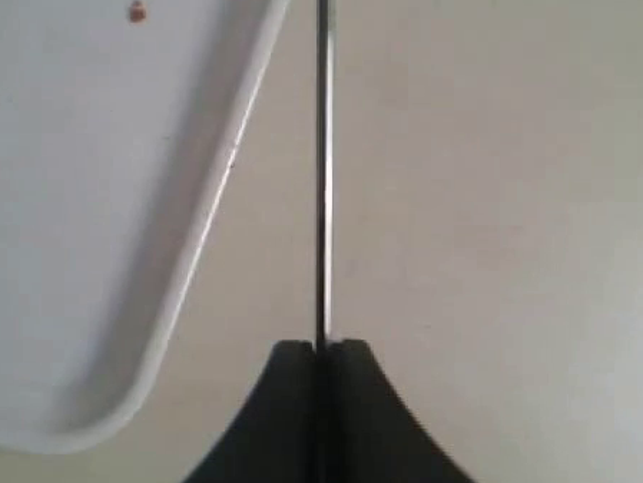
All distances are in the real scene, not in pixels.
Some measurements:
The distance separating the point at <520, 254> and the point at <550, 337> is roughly 38 mm.
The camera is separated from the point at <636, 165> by 287 mm.
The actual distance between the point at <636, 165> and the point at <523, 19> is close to 77 mm.
